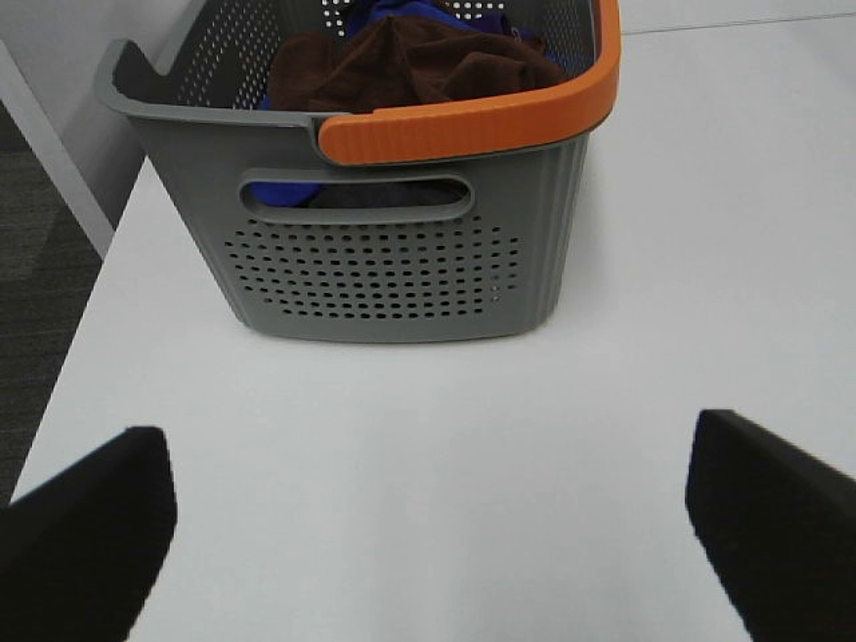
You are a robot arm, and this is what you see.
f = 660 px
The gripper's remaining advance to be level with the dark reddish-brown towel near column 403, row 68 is 40 cm.
